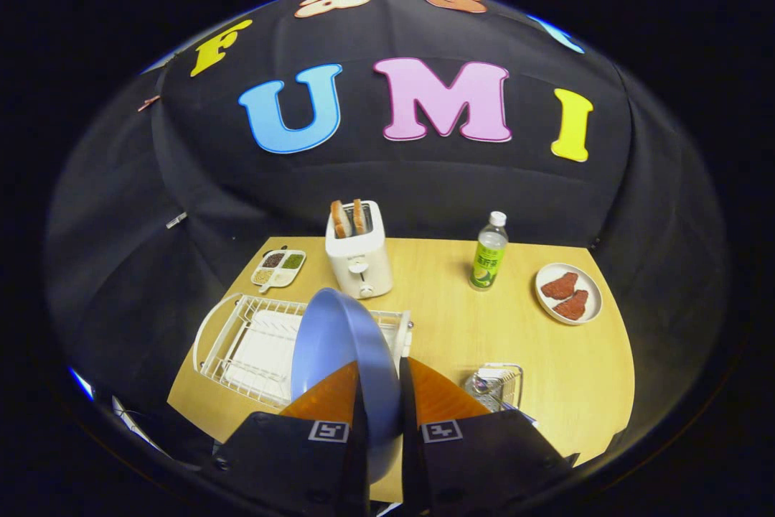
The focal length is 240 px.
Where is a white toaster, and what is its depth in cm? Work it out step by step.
Location: (358, 255)
Endpoints: (328, 255), (384, 245)
Size in pixels = √((384 − 328)² + (255 − 245)²) = 57 px
True size ≈ 11.1 cm
Distance = focal length × true size / size in pixels = 240 × 11.1 / 57 = 46.7 cm
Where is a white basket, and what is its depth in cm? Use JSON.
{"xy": [247, 363], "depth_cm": 40.3}
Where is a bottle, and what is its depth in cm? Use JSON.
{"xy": [492, 235], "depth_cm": 42.4}
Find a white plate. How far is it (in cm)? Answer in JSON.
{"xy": [552, 271], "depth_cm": 51.1}
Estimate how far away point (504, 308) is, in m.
0.471
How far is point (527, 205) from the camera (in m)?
0.649
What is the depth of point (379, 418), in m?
0.082
